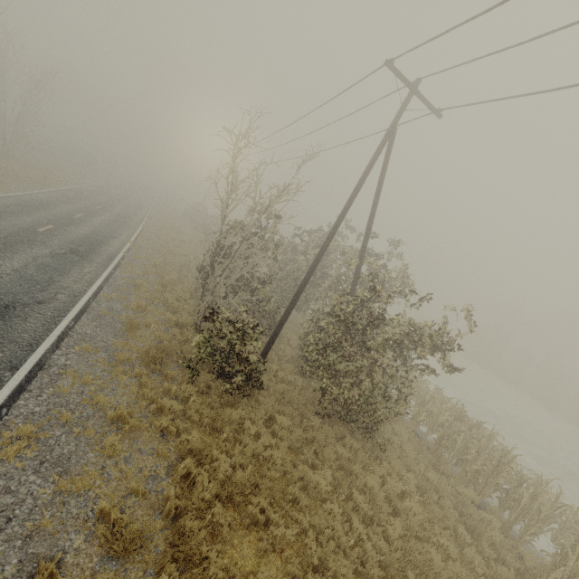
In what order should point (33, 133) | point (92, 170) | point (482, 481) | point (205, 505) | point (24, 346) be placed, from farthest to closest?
point (92, 170)
point (33, 133)
point (482, 481)
point (24, 346)
point (205, 505)

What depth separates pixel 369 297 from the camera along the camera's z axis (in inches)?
362

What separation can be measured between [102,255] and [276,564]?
614 inches

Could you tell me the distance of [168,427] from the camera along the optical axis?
6.99 m

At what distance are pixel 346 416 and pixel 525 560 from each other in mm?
5922

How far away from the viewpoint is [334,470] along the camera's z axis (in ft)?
27.2

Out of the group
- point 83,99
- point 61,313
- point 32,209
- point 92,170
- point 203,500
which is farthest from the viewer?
point 83,99

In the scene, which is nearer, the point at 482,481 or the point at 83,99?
the point at 482,481

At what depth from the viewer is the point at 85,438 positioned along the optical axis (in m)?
6.01

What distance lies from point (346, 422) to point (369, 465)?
1.77 metres

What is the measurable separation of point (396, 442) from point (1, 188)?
88.6 feet

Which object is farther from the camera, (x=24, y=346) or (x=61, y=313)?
(x=61, y=313)

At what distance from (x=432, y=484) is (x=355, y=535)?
4.67 meters

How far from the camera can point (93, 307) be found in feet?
35.1

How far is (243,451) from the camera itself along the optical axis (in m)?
7.28

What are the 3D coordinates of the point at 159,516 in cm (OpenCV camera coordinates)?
(-237, 414, 529)

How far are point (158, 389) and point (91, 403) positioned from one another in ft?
5.62

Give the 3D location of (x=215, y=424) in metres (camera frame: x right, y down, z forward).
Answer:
(-2.02, 3.71, 7.95)

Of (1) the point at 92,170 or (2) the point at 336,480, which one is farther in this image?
(1) the point at 92,170

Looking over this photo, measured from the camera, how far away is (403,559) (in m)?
6.59

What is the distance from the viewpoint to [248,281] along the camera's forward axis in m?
15.0

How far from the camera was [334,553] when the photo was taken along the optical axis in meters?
5.59
